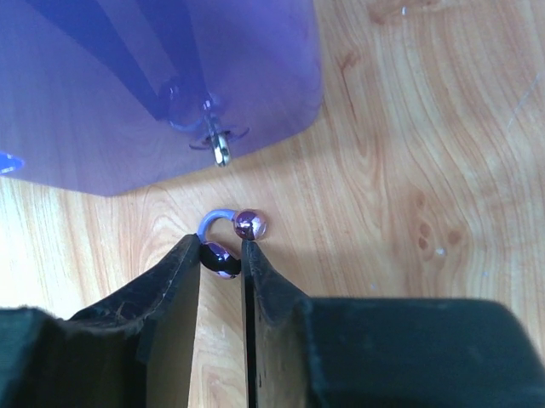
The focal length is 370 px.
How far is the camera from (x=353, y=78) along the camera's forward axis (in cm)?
14.5

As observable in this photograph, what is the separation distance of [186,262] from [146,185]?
0.06 metres

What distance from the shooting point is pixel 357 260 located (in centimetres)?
14.9

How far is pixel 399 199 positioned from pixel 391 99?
0.04 meters

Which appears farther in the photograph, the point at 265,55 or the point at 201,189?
the point at 201,189

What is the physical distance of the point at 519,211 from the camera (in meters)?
0.14

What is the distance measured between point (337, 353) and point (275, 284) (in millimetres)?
63

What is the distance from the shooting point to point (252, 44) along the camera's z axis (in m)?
0.07

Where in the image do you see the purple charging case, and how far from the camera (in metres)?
(100, 84), 0.065 metres

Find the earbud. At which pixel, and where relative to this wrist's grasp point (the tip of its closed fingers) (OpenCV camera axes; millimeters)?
(221, 258), offset (1, 5, -1)

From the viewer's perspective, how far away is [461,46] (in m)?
0.14

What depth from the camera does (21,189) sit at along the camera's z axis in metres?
0.16

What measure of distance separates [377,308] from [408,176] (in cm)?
12.0

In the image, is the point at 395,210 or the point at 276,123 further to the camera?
the point at 395,210

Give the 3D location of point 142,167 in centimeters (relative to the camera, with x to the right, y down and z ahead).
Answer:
(-4.5, -1.3, 12.3)

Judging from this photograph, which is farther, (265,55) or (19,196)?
(19,196)

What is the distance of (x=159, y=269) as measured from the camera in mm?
104

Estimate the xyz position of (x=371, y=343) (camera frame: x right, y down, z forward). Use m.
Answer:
(0.008, 0.012, 0.032)

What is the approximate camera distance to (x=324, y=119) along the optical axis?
5.80 inches
